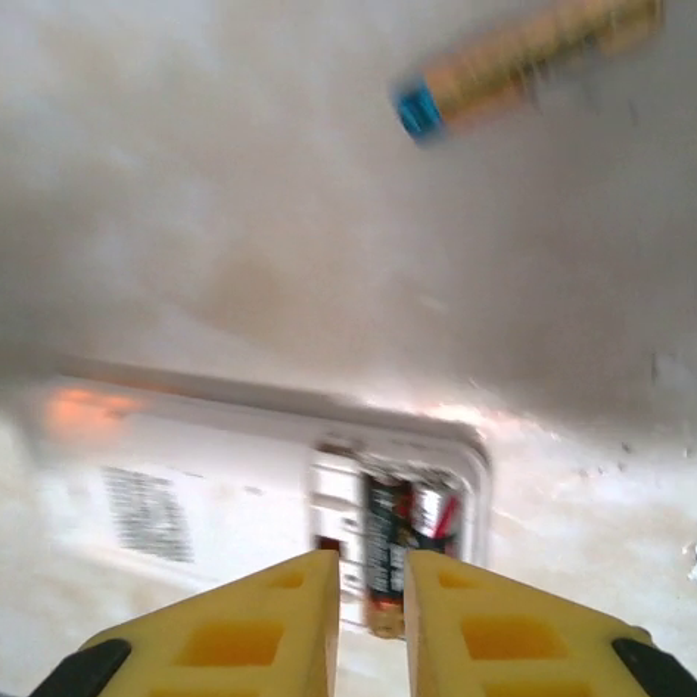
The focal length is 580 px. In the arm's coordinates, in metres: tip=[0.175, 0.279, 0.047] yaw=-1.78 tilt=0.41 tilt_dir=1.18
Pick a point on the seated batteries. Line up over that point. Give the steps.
Seated batteries: pixel (391, 522)
Spot straight below the gripper: (426, 485)
Offset right in the picture ≈ -0.007 m
Offset up in the picture ≈ -0.010 m
Picture right, in the arm's axes = (cos(yaw), sin(yaw)) = (cos(-1.78), sin(-1.78)) = (-0.208, -0.978)
Picture up, in the arm's axes = (-sin(yaw), cos(yaw)) = (0.978, -0.208)
Move = offset right · picture right + offset up · picture up = -0.007 · (-0.208, -0.978) + (-0.010) · (0.978, -0.208) = (-0.008, 0.009) m
Goal = tip + move = (0.175, 0.279) + (-0.008, 0.009) = (0.167, 0.288) m
Distance to move = √((-0.008)² + 0.009²) = 0.012 m
Lined up already (within 0.02 m)? 0.012 < 0.02, so yes
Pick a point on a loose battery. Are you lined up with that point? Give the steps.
Loose battery: pixel (532, 59)
Spot straight below the gripper: (426, 485)
Offset right in the picture ≈ 0.012 m
Offset up in the picture ≈ 0.078 m
Picture right, in the arm's axes = (cos(yaw), sin(yaw)) = (cos(-1.78), sin(-1.78)) = (-0.208, -0.978)
Picture up, in the arm's axes = (-sin(yaw), cos(yaw)) = (0.978, -0.208)
Move = offset right · picture right + offset up · picture up = 0.012 · (-0.208, -0.978) + 0.078 · (0.978, -0.208) = (0.074, -0.028) m
Goal = tip + move = (0.175, 0.279) + (0.074, -0.028) = (0.249, 0.251) m
Distance to move = √(0.074² + (-0.028)²) = 0.079 m
Lined up (within 0.02 m)? 0.079 ≥ 0.02, so no
